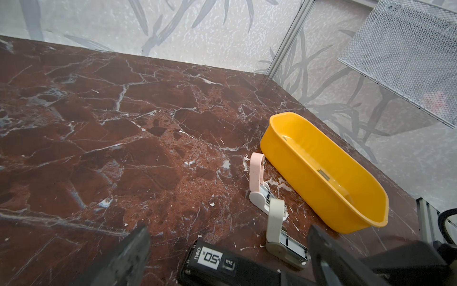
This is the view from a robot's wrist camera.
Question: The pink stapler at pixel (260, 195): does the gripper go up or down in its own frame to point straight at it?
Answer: down

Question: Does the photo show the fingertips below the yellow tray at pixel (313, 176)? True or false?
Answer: True

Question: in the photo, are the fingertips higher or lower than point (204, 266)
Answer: Higher

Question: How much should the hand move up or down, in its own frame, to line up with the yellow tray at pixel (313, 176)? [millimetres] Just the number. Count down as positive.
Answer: 78

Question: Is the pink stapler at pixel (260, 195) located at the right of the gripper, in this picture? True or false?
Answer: True

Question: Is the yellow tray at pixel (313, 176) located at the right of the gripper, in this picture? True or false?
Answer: True

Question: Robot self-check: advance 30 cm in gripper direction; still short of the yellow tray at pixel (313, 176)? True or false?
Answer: False

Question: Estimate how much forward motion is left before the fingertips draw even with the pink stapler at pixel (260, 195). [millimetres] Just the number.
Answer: 118

